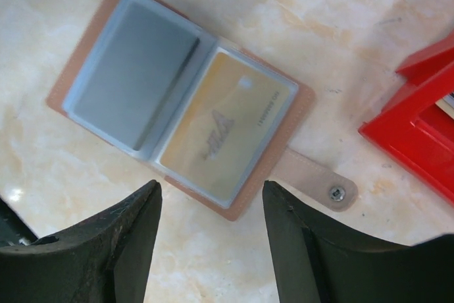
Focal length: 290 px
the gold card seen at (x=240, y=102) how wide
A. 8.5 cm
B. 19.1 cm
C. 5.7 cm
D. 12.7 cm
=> C.
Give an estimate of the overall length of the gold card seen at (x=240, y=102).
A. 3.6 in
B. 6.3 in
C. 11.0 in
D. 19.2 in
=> A.
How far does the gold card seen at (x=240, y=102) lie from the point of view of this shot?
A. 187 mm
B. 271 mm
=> A.
